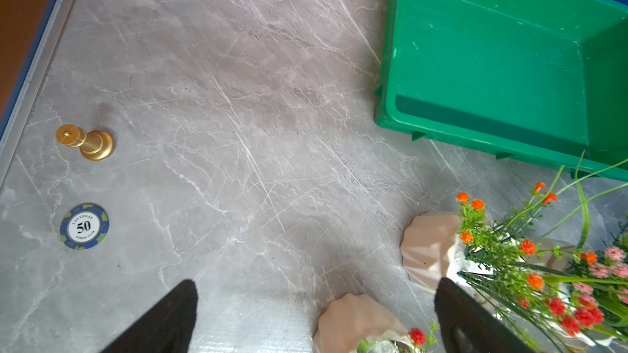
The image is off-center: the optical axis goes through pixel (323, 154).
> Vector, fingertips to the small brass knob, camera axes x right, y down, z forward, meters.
-0.217, -0.060, 0.143
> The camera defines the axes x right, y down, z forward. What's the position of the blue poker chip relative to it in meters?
-0.227, 0.064, 0.239
